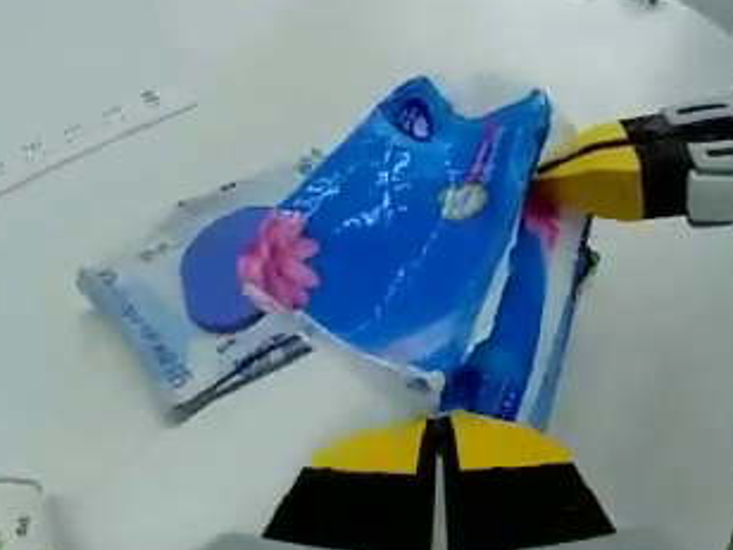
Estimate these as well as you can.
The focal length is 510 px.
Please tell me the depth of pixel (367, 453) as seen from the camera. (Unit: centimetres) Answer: Estimated at 9.0 centimetres.
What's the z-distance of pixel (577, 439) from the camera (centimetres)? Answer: Approximately 29.7 centimetres.
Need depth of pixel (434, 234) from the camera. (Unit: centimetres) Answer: Its depth is about 16.6 centimetres.
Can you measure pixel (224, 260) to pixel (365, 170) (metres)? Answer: 0.177 metres
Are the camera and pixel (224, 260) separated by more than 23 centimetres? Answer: yes
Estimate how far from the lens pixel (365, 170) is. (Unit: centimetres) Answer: Roughly 17.6 centimetres from the viewpoint.
